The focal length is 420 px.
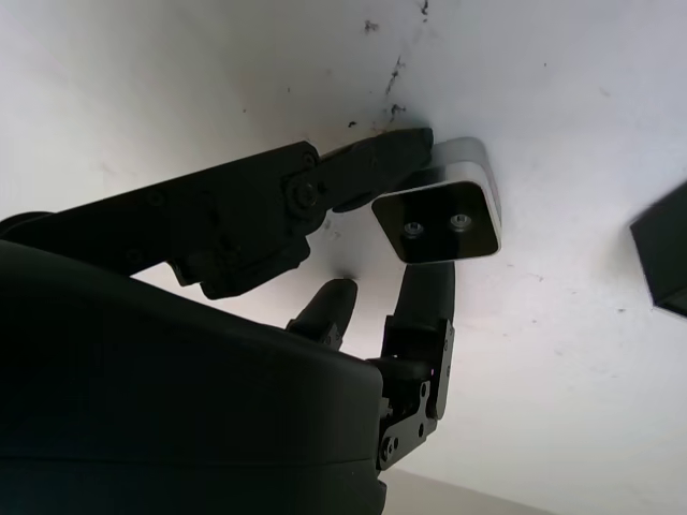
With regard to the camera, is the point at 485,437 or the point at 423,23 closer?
the point at 423,23

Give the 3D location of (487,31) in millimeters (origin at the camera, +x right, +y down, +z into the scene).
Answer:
(39, -65, 119)

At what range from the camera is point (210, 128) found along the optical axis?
17.1 centimetres

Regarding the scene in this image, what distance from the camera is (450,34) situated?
0.123 metres

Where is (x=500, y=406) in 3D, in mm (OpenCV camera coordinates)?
(119, 118, 337)

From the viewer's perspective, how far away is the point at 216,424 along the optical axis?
6.1 cm

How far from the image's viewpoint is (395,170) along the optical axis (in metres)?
0.119

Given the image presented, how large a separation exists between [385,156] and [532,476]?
1.676 feet

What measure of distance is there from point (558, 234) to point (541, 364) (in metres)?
0.126

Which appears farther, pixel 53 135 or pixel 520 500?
pixel 520 500

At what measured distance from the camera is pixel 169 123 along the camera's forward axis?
6.88 inches

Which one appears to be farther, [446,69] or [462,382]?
[462,382]

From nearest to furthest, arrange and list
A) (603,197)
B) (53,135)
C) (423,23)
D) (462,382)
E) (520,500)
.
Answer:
(423,23) < (603,197) < (53,135) < (462,382) < (520,500)

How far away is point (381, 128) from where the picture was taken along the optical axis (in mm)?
154

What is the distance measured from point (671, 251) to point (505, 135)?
6.5 centimetres

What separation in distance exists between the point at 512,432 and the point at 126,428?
0.398 metres

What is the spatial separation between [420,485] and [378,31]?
2.107 ft

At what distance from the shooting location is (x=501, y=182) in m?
0.161

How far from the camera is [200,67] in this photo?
150mm

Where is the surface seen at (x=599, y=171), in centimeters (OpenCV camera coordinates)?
(8.7, -3.1, 14.7)

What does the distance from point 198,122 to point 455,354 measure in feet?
0.690

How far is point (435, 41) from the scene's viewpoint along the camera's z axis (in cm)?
12.5

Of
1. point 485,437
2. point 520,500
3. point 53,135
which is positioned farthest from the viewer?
point 520,500
